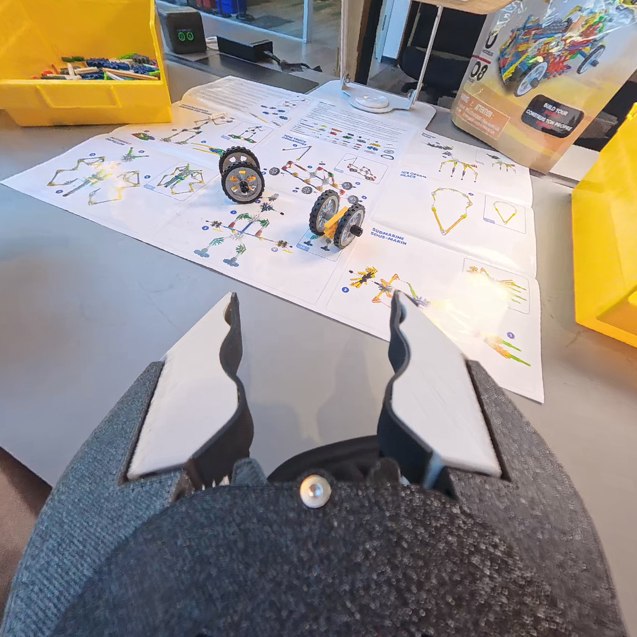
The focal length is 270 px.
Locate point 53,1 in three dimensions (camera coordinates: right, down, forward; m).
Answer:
(-0.428, -0.512, 0.432)

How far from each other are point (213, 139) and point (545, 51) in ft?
1.53

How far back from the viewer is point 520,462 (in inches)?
2.38

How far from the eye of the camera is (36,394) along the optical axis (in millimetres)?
177

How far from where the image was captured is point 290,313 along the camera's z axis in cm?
23.1

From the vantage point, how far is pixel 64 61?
0.48 m

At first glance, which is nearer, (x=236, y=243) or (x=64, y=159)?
(x=236, y=243)

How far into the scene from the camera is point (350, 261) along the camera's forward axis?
0.895 feet

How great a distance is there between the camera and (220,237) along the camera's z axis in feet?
0.90

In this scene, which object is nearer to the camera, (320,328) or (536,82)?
(320,328)

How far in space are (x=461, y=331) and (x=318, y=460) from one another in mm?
164

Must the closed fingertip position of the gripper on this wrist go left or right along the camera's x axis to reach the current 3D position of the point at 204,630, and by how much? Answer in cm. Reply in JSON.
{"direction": "left", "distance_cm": 1.6}

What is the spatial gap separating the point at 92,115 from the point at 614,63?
25.68 inches

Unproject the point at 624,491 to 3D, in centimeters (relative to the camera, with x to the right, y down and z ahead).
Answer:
(20.1, 11.4, 17.5)

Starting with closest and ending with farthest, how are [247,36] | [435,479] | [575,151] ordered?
[435,479], [575,151], [247,36]

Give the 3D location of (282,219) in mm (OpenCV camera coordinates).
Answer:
(-41, -112, 300)

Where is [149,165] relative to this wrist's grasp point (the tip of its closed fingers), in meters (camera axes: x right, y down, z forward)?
(-0.210, -0.176, 0.179)

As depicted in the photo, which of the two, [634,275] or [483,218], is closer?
[634,275]

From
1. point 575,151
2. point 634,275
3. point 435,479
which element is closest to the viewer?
point 435,479

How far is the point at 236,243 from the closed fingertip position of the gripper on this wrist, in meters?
0.16

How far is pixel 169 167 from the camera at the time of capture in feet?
1.09

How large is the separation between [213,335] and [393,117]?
553 mm

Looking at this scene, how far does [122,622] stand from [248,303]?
206 mm

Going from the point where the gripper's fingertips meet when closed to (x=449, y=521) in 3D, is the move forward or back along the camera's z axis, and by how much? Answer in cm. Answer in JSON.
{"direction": "back", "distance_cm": 10.5}

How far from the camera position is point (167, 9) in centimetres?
52.0

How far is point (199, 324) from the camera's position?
0.345 ft

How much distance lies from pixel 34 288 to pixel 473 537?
322mm
